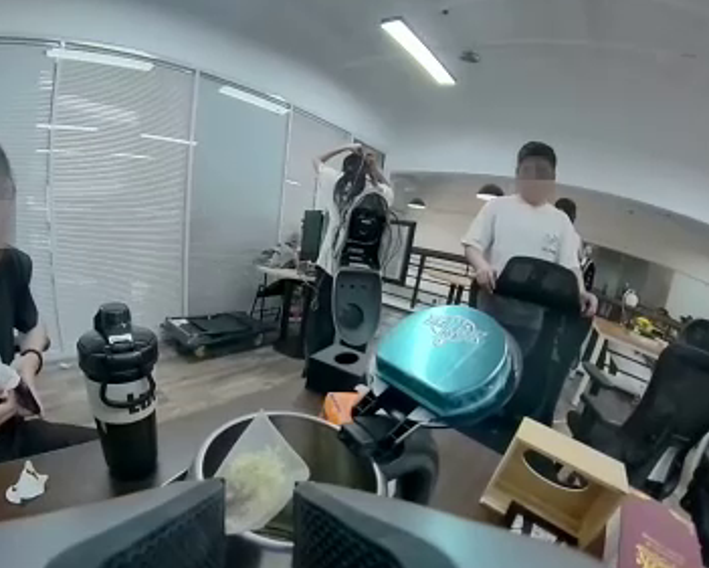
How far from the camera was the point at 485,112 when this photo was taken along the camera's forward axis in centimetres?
397.9

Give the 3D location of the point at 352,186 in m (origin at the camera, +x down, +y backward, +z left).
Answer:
(-0.566, -1.818, 0.000)

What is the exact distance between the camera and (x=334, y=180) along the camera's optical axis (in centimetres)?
187.4

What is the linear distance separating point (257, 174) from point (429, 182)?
2838mm

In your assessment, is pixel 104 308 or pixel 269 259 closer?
pixel 104 308

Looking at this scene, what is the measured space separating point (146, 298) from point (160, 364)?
0.620 m

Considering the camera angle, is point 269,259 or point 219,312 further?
point 219,312

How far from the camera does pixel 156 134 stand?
2011mm

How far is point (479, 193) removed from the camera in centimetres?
458.8

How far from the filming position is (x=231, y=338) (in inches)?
94.19

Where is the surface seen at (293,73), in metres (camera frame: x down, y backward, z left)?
(-2.291, -3.041, 0.525)

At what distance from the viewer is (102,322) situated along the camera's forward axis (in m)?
0.244

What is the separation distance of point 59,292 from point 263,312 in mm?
1970

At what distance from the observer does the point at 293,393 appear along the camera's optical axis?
1.885 ft

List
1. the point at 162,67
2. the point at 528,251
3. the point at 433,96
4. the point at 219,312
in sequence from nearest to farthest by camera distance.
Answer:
1. the point at 528,251
2. the point at 162,67
3. the point at 219,312
4. the point at 433,96

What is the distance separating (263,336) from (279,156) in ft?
6.170

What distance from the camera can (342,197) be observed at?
181.0 cm

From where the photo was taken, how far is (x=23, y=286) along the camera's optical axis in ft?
1.448

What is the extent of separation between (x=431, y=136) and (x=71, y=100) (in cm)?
429.4

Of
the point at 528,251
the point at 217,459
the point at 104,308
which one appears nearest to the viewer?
the point at 217,459

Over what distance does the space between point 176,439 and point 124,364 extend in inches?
7.95

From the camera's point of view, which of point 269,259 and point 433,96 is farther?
point 433,96

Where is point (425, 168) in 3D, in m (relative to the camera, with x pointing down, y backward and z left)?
(-1.661, -4.544, -1.055)
